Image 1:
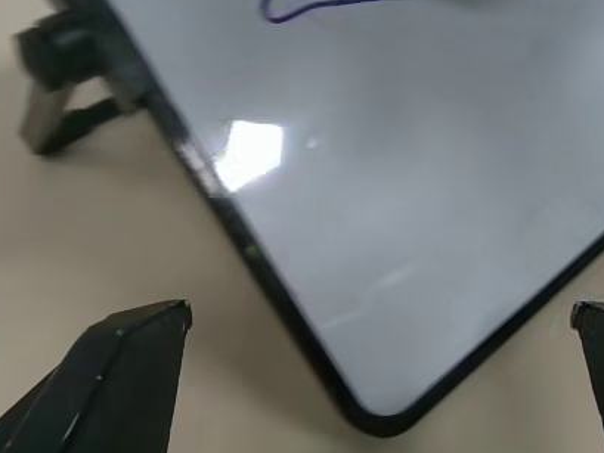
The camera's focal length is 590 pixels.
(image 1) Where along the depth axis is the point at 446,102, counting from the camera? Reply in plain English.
The distance between the camera and the point at 446,102 comes out to 145 mm.
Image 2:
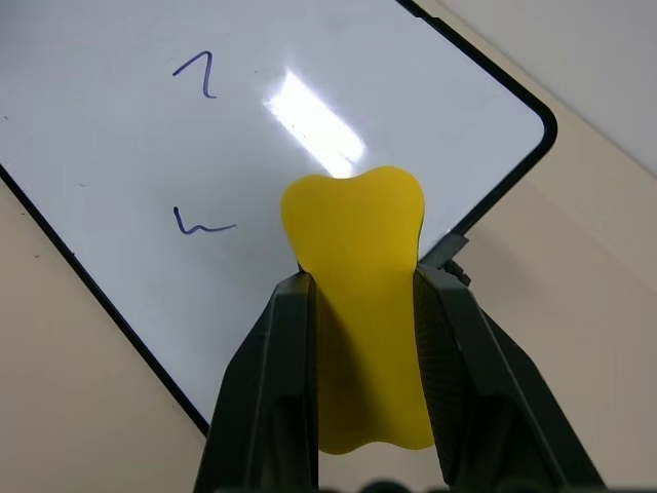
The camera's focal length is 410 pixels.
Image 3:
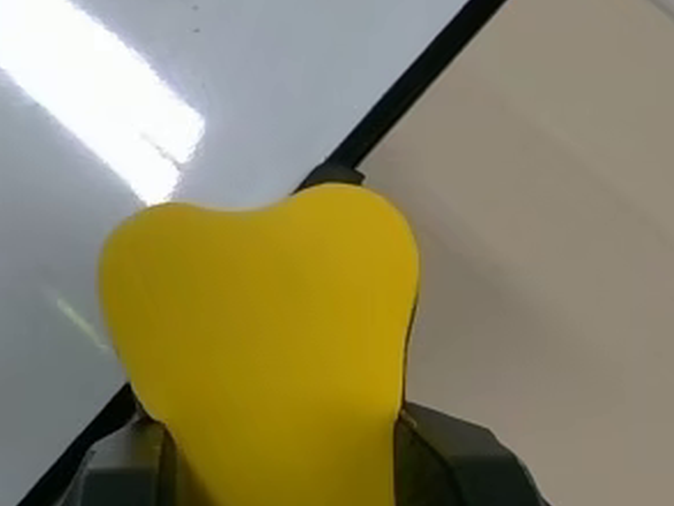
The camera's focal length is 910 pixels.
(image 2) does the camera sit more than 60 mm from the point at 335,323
yes
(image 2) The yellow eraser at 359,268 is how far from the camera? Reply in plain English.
The picture puts the yellow eraser at 359,268 at a depth of 99 mm.
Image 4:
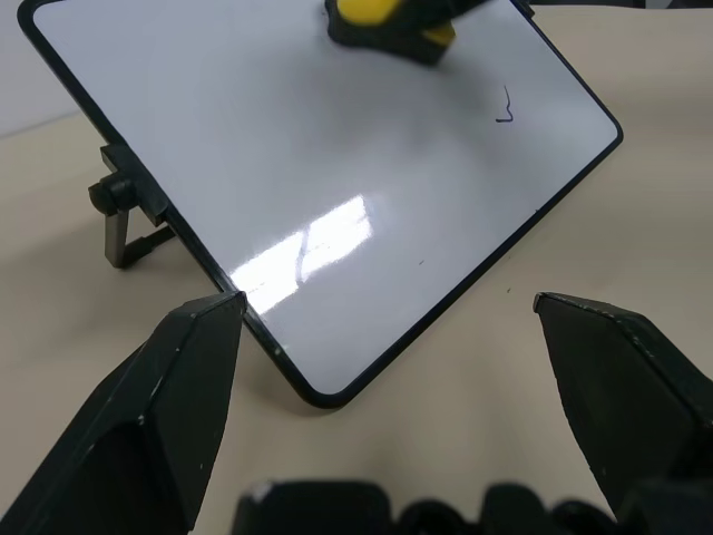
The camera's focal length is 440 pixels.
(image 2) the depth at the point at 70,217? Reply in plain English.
The camera is separated from the point at 70,217 by 169 mm.
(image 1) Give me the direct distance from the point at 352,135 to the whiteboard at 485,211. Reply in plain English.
In the real scene, the point at 352,135 and the whiteboard at 485,211 are separated by 38 mm, point to point.
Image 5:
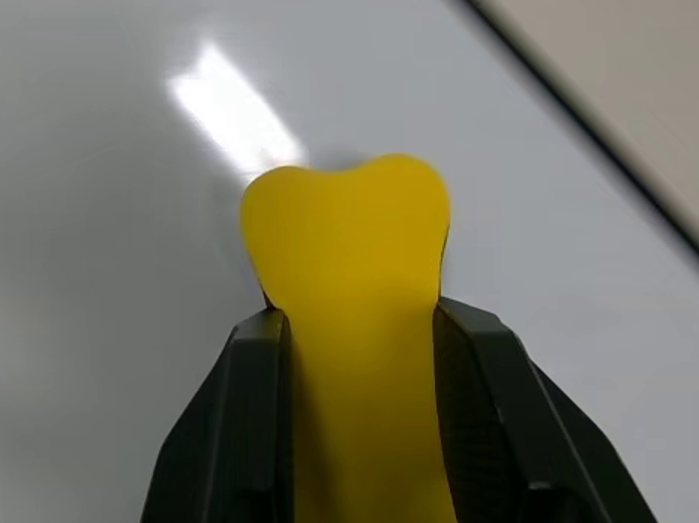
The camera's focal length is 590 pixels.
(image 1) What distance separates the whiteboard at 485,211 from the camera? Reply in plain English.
The camera is separated from the whiteboard at 485,211 by 142 mm.
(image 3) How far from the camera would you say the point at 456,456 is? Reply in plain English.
The point at 456,456 is at a depth of 80 mm.
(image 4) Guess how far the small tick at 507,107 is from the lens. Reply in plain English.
The small tick at 507,107 lies at roughly 235 mm from the camera.
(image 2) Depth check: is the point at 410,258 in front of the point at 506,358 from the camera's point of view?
no
